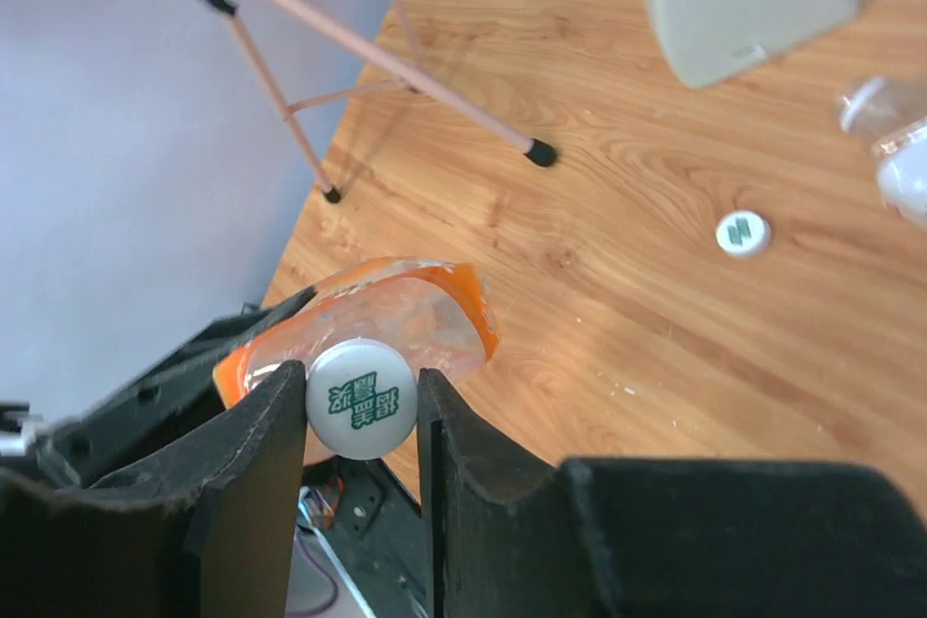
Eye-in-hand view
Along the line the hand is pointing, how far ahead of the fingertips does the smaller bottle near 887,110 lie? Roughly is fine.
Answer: 197 mm.
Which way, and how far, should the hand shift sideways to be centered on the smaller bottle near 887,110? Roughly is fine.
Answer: Right by 285 mm.
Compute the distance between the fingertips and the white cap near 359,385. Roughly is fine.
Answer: 10 mm.
